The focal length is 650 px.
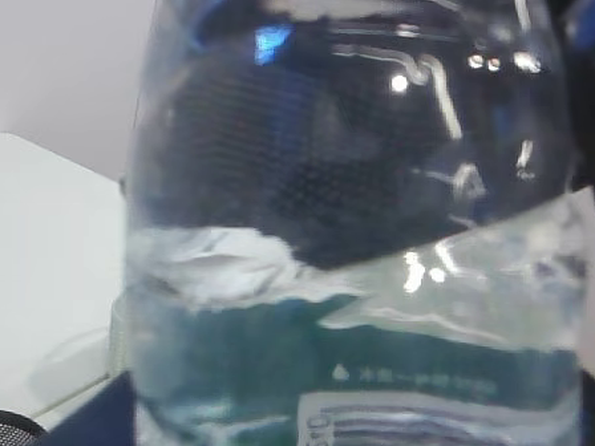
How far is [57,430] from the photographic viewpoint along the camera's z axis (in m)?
0.081

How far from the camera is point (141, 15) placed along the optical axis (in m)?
1.250

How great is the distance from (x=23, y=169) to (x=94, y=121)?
10.89 inches

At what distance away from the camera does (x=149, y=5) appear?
125.5cm

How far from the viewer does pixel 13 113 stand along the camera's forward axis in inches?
44.45

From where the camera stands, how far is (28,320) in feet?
2.211

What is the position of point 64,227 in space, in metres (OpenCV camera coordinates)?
(-0.300, 0.005, 0.875)

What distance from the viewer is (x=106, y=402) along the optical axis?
0.087 meters

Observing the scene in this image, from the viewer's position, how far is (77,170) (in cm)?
106.8

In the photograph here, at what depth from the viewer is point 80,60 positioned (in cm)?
118.6

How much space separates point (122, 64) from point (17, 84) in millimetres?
214

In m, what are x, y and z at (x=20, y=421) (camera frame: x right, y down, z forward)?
(-0.161, 0.115, 0.407)

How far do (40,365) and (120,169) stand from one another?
816mm

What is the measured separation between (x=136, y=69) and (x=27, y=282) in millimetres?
671

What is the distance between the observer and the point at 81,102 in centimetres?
122.9

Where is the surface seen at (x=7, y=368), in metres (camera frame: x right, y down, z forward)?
(-0.250, 0.125, 0.602)
